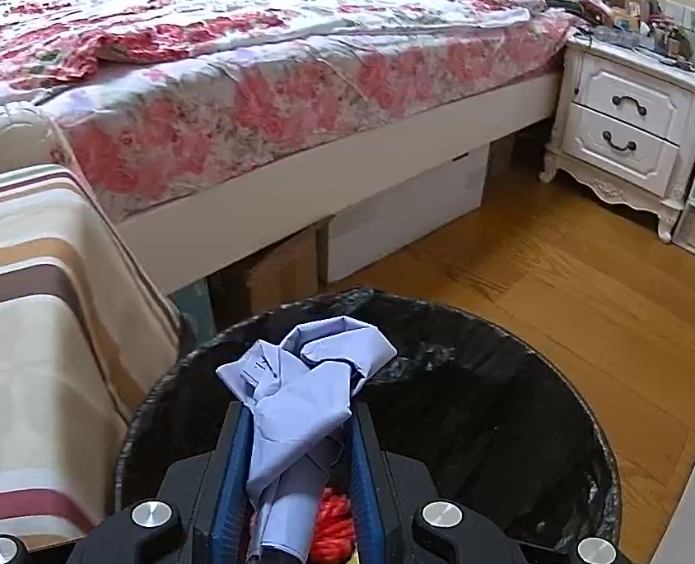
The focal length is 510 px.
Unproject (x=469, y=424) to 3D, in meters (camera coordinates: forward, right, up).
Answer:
(0.336, 0.086, -0.098)

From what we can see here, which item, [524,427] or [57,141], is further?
[57,141]

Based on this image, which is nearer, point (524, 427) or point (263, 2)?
point (524, 427)

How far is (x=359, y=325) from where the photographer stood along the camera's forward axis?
0.137m

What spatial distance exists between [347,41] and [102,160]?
50.9 cm

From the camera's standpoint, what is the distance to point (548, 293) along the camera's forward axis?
1274 millimetres

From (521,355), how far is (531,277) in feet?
3.551

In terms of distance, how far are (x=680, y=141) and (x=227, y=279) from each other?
1.416m

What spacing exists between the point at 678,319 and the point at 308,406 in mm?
1446

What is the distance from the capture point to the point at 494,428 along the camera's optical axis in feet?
1.067

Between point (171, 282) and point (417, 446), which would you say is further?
point (171, 282)

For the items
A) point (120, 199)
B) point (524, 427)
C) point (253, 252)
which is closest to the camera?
point (524, 427)

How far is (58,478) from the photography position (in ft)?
0.540

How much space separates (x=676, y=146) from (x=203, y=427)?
1.631 m

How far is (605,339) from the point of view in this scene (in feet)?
3.740

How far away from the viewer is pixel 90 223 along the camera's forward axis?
34.2 centimetres

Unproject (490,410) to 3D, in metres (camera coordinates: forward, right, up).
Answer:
(0.327, 0.098, -0.086)

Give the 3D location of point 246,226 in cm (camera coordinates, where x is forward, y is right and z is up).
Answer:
(90.8, -18.2, 10.2)

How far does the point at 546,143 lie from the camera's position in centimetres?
182.2

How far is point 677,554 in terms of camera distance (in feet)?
1.879

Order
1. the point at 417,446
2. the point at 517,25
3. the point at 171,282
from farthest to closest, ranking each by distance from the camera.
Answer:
1. the point at 517,25
2. the point at 171,282
3. the point at 417,446

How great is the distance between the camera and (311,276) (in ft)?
3.882

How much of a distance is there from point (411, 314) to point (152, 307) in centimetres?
24.5
